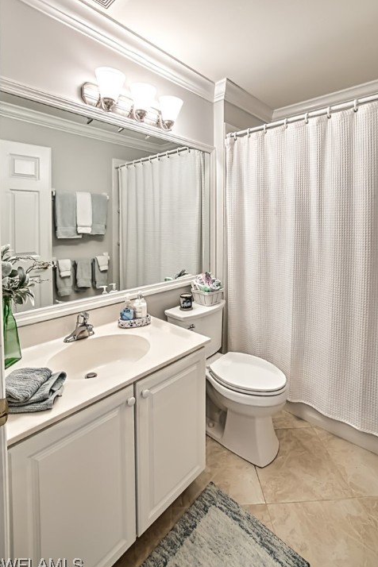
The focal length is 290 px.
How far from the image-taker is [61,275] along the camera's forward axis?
57.0 inches

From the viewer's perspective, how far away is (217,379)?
1743 mm

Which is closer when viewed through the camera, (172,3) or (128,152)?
(172,3)

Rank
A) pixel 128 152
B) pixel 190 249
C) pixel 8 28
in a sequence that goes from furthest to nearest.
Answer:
pixel 190 249, pixel 128 152, pixel 8 28

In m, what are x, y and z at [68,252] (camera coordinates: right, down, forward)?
(-0.61, -0.16, 1.47)

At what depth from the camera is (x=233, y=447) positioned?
1.78m

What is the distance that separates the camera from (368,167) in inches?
63.0

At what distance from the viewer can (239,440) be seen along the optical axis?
1754 millimetres

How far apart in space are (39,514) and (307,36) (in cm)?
242

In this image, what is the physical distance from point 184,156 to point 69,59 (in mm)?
881

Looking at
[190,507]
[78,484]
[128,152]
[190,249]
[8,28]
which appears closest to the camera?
[78,484]

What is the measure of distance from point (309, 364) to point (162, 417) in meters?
1.19

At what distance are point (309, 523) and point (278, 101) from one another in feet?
9.19

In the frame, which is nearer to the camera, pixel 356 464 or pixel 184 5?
pixel 184 5

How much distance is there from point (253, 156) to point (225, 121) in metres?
0.38

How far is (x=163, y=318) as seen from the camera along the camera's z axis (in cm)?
197

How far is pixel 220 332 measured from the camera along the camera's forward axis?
2103 millimetres

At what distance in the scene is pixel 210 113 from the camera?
84.3 inches

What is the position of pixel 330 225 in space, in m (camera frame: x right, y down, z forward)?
(0.87, -0.36, 1.78)

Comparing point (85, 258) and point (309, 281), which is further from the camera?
point (309, 281)

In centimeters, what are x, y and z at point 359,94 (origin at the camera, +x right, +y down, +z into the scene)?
(127, -141, 214)

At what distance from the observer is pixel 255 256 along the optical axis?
213 cm

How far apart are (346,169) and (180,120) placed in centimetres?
109
